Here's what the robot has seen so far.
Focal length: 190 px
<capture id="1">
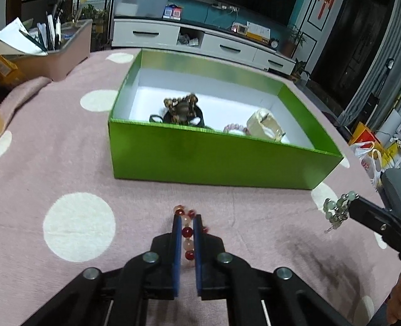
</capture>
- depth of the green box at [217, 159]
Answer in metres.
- I'd estimate 0.178 m.
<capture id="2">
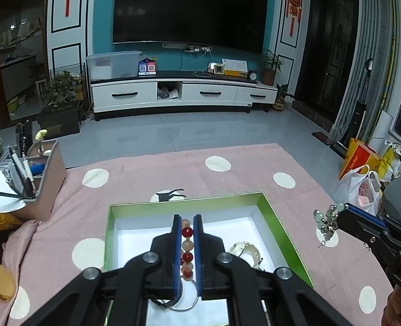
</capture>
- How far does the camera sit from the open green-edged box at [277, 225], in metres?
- 0.300 m.
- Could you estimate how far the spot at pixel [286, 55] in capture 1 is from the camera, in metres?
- Looks like 1.988 m.
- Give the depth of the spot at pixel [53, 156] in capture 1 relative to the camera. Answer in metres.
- About 0.175 m.
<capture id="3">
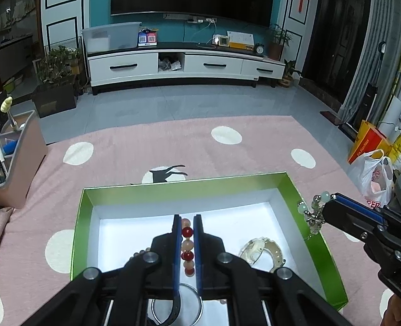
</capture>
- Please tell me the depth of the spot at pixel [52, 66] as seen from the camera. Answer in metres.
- Maybe 1.151 m.
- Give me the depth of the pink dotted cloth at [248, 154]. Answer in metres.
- The depth is 0.401 m.
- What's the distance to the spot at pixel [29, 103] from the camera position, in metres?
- It's 1.360 m away.
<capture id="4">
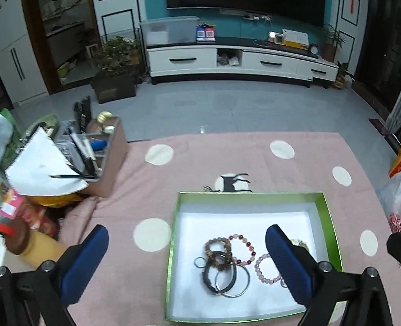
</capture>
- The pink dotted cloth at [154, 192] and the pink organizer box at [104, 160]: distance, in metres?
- Around 0.126 m.
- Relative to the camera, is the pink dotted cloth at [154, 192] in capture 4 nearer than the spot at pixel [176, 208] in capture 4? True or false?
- false
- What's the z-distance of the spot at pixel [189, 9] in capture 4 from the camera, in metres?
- Somewhere near 1.418 m.
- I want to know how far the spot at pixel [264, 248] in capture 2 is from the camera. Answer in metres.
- Looks like 0.327 m.
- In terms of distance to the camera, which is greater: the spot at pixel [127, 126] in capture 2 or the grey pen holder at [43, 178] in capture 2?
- The spot at pixel [127, 126] in capture 2, by depth.
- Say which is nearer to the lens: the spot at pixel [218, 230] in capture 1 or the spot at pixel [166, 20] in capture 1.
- The spot at pixel [218, 230] in capture 1 is nearer the lens.
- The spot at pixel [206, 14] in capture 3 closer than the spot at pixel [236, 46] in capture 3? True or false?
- true
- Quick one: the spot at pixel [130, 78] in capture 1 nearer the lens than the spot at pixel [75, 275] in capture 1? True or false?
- false
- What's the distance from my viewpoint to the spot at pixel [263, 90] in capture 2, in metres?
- The camera is 2.068 m from the spot at pixel [263, 90] in capture 2.
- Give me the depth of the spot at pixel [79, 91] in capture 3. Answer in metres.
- 1.421 m, roughly.
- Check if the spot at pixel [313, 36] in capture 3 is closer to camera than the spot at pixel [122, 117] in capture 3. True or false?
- false
